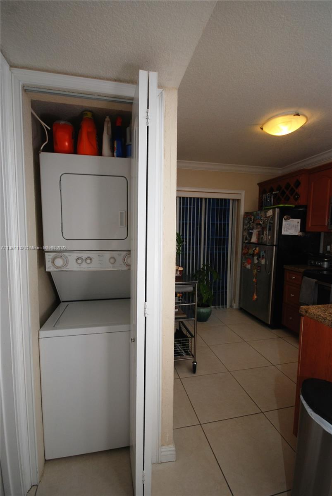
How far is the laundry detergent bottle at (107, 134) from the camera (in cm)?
129.3
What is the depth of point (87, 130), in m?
1.230
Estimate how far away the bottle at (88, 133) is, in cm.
129.0
